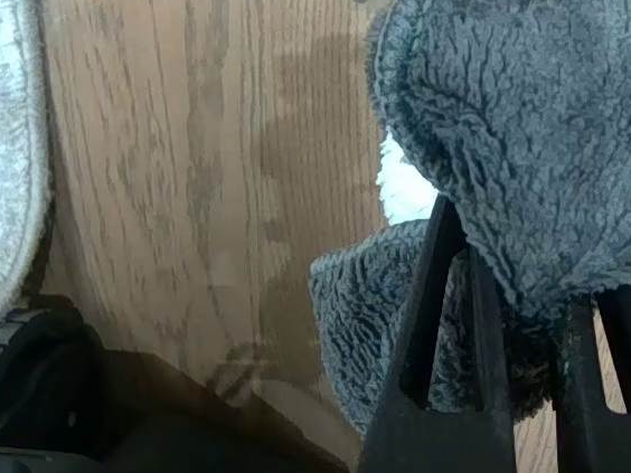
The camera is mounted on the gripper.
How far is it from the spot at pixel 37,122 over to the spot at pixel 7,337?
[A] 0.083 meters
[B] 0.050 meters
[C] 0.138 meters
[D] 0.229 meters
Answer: [C] 0.138 meters
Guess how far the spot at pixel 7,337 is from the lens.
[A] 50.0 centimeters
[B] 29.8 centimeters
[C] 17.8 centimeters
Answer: [A] 50.0 centimeters
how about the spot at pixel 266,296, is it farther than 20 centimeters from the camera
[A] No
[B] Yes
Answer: [B] Yes
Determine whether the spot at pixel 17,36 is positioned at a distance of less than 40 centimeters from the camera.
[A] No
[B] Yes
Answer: [A] No
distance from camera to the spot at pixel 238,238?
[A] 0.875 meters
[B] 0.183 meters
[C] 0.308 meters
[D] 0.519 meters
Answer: [D] 0.519 meters
